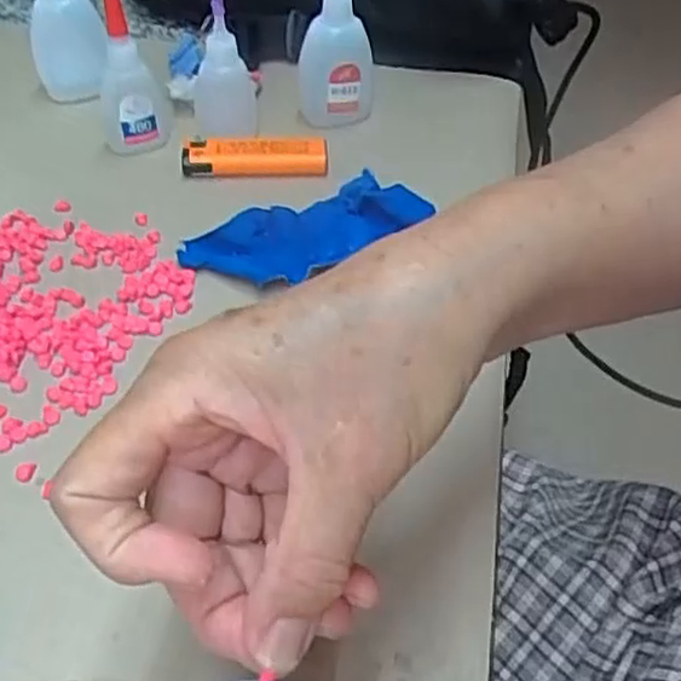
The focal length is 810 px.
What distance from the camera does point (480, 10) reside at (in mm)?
528

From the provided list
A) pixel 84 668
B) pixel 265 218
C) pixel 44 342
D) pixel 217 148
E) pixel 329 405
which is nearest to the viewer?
pixel 329 405

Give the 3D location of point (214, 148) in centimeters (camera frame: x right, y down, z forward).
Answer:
(-7.0, -10.8, 45.4)

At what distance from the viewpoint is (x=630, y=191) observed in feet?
0.831

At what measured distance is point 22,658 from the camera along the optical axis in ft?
0.877

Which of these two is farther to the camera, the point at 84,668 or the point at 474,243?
the point at 84,668

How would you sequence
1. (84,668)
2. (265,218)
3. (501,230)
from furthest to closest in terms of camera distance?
(265,218) → (84,668) → (501,230)

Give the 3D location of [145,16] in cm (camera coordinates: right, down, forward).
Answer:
(-14.6, -24.2, 60.4)

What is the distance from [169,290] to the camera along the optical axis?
15.28 inches

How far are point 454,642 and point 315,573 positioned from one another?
9.9 centimetres

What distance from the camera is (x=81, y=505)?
0.650ft

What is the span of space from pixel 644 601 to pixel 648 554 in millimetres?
34

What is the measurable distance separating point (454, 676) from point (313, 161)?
29.0cm

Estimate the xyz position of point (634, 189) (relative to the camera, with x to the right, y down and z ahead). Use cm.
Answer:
(9.3, -4.8, 25.5)

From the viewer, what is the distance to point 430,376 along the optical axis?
199 mm

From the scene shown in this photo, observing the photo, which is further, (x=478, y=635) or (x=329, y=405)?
(x=478, y=635)

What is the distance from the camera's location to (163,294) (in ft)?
1.269

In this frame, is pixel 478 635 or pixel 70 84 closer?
pixel 478 635

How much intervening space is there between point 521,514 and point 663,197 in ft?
0.712

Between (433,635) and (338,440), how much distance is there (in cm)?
11.2

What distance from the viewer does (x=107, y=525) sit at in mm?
199

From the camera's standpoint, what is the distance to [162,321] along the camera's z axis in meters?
0.375

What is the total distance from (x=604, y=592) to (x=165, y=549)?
27.2 cm
